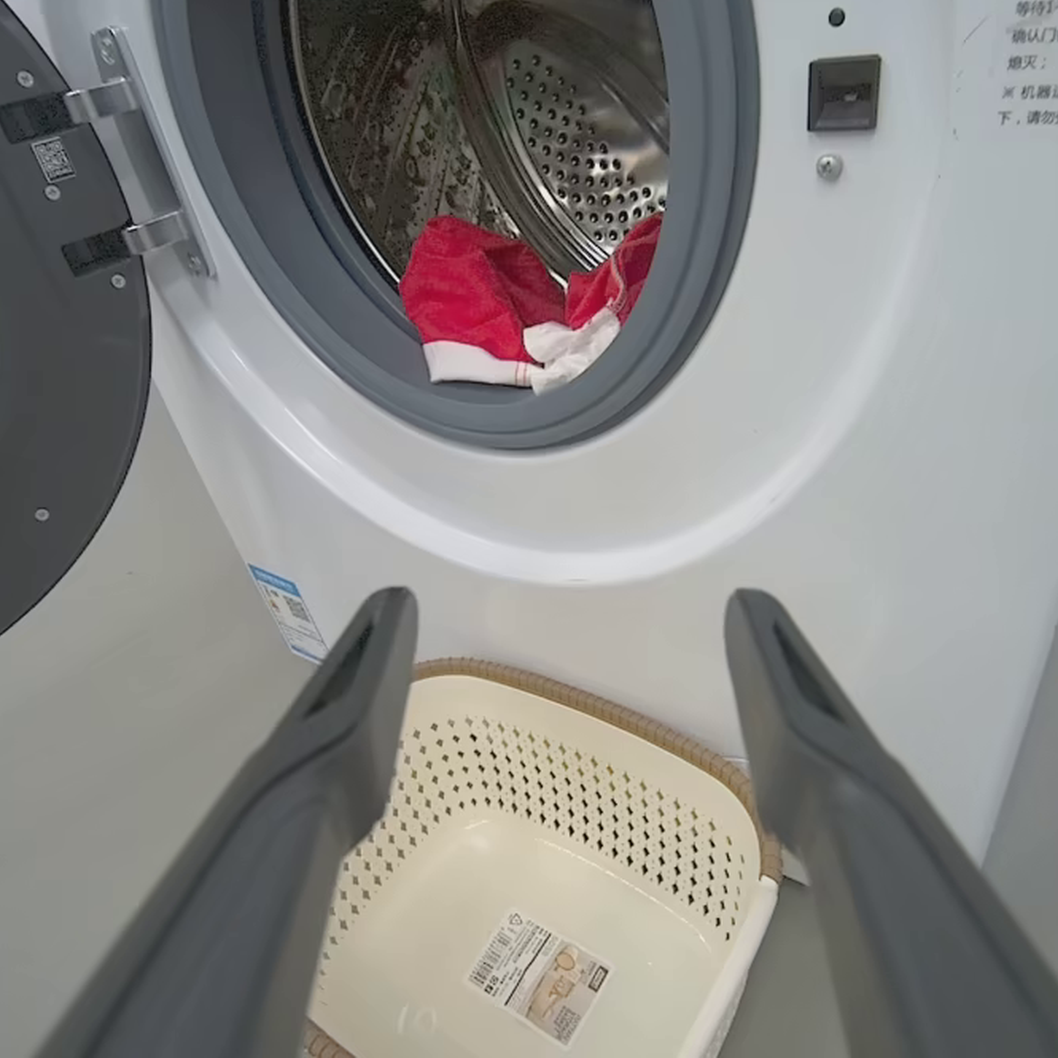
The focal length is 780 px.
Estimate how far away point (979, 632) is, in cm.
31.4
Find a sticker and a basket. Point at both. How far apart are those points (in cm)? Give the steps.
Sticker: pixel (541, 976), depth: about 47.9 cm
Basket: pixel (556, 893), depth: about 52.3 cm
Difference in the image plane: about 3.1 cm
Depth difference = 52.3 - 47.9 = 4.4 cm
Straight-line distance = sqrt(difference in the image plane^2 + depth difference^2) = sqrt(3.1^2 + 4.4^2) = 5.4 cm
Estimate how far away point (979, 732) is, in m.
0.343
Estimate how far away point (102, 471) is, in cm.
49.9
